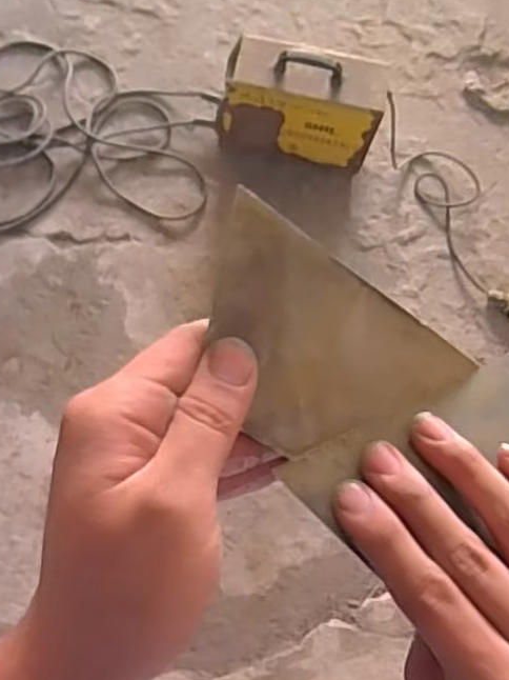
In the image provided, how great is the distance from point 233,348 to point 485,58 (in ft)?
7.291

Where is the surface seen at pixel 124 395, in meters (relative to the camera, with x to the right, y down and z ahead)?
(-0.043, 0.018, 0.243)

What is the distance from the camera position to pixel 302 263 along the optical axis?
277 mm

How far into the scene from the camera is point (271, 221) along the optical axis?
0.886 feet

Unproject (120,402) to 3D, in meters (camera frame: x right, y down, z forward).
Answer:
(-0.044, 0.021, 0.241)

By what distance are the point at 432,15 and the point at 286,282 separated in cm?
225.0

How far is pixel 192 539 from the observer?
0.743 ft

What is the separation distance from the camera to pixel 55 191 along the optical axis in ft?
6.141

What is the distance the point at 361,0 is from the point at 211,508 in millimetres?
2291

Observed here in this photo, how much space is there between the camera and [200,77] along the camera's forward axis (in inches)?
80.39

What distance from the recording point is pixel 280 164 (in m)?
2.011

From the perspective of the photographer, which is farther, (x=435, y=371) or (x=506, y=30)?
(x=506, y=30)

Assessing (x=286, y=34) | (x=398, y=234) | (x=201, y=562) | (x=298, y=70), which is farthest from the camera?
(x=286, y=34)

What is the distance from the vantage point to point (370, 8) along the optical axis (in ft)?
7.372

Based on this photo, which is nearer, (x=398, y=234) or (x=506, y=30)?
(x=398, y=234)

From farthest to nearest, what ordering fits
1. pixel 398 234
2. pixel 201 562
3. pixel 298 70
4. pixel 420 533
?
pixel 398 234
pixel 298 70
pixel 420 533
pixel 201 562

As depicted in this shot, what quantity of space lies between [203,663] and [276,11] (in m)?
1.746

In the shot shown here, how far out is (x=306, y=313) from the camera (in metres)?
0.281

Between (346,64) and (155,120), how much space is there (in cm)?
52.2

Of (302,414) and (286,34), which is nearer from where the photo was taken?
(302,414)

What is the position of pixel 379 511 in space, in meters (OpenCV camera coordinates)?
(0.046, 0.063, 0.275)

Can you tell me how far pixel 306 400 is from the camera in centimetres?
28.6

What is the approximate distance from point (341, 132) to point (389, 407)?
162.9cm
